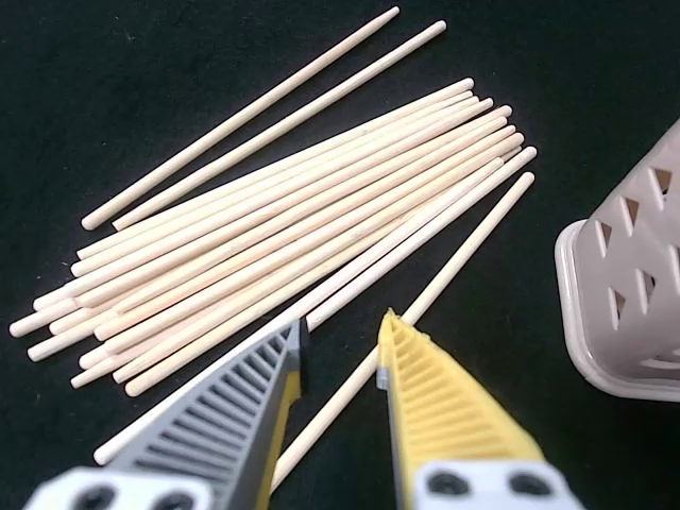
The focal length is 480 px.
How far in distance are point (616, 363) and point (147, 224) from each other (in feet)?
0.59

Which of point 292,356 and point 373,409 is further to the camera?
point 373,409

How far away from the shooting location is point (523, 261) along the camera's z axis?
7.76 inches

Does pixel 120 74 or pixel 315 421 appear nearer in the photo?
pixel 315 421

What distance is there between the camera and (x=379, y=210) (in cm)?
20.0

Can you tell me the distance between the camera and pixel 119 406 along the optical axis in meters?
0.17

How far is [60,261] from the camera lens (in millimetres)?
192

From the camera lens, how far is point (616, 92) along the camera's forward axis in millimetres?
239

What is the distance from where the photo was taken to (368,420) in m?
0.17

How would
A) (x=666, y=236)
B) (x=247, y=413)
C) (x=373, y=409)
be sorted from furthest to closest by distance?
(x=373, y=409) → (x=666, y=236) → (x=247, y=413)

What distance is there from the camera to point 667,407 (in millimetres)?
173

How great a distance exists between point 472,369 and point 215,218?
0.12m

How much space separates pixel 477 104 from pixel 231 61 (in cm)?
12.2

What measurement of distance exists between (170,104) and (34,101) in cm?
6.3

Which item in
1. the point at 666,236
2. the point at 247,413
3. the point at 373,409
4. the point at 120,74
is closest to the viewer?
the point at 247,413

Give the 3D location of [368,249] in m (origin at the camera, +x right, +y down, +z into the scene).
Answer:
(0.016, 0.000, 0.195)

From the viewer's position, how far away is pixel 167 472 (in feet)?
0.27

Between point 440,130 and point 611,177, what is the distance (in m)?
0.08

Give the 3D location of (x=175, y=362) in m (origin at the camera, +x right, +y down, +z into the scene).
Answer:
(-0.055, 0.041, 0.173)

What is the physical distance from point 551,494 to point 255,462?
0.05 metres

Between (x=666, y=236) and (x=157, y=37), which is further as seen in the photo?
(x=157, y=37)

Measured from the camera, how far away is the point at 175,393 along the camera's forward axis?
0.17 m

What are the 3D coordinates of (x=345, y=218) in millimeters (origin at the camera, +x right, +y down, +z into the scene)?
(7, -12, 196)
